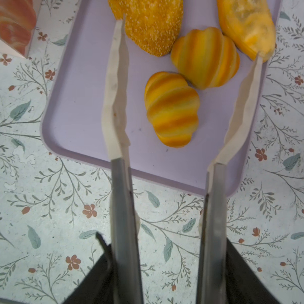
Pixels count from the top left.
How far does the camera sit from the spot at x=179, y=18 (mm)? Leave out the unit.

211

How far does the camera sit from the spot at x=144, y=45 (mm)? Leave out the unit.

221

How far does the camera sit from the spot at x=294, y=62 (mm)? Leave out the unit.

238

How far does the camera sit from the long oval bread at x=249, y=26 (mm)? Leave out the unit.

203

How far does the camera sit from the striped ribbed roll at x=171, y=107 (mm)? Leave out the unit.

189

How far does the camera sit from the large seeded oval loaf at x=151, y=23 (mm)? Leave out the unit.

204

